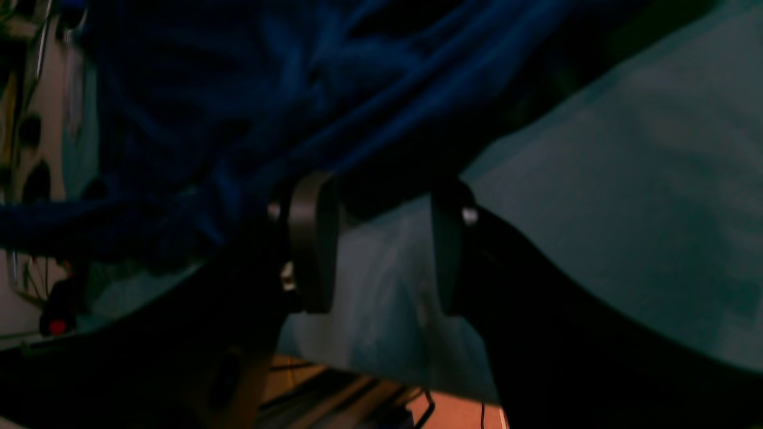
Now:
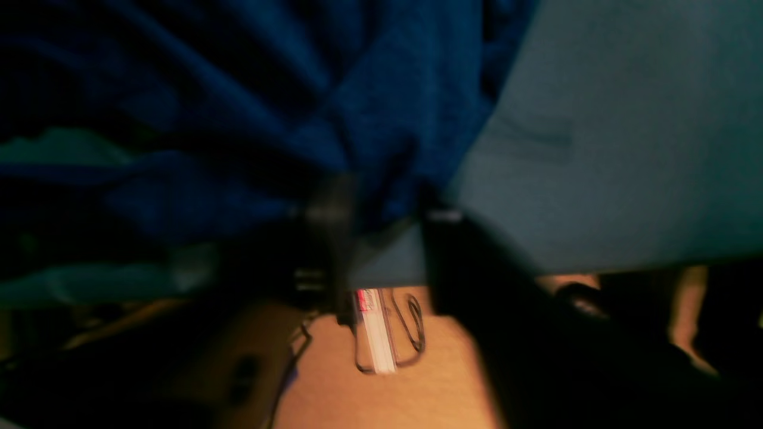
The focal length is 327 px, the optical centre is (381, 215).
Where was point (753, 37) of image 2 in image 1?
out of view
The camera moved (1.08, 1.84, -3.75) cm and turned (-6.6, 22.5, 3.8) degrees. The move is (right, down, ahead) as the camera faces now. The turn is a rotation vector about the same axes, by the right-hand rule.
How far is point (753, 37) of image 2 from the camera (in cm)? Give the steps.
Match in image 1: out of view, so can't triangulate
Depth by eye ≈ 13.1 cm
